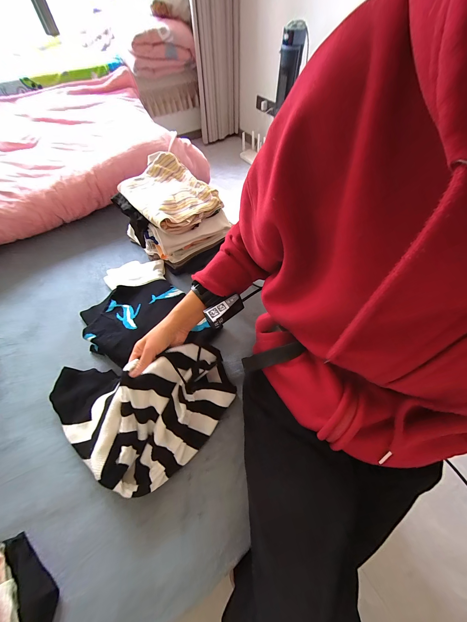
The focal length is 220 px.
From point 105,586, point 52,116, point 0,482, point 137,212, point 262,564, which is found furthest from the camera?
point 52,116

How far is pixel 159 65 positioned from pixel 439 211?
2.345 m

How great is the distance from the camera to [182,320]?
0.383 m

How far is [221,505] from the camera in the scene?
0.367 meters

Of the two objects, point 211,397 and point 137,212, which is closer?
point 211,397

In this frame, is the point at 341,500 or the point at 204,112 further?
the point at 204,112

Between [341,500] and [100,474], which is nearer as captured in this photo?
[341,500]

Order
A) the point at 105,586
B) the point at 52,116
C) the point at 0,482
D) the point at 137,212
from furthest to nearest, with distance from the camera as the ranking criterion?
the point at 52,116 → the point at 137,212 → the point at 0,482 → the point at 105,586

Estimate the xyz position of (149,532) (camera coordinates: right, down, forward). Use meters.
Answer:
(-0.130, 0.343, 0.346)

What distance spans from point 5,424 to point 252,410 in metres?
0.474

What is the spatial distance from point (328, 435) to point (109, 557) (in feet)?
1.213

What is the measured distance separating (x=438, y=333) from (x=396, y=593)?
0.977 metres

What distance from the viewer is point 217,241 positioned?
0.651 meters

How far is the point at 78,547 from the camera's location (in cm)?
33.6

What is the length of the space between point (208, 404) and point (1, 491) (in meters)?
0.368

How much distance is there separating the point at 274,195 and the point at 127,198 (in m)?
0.543

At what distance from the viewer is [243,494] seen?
1.233ft

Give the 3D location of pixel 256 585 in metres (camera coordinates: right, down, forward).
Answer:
(0.028, 0.338, 0.275)

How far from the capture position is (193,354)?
0.404m

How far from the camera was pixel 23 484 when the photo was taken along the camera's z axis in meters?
0.380

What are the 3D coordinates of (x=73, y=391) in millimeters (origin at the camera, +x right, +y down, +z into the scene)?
(-311, 156, 434)

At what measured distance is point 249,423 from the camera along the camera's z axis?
0.345 metres

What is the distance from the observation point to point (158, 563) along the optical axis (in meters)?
0.329
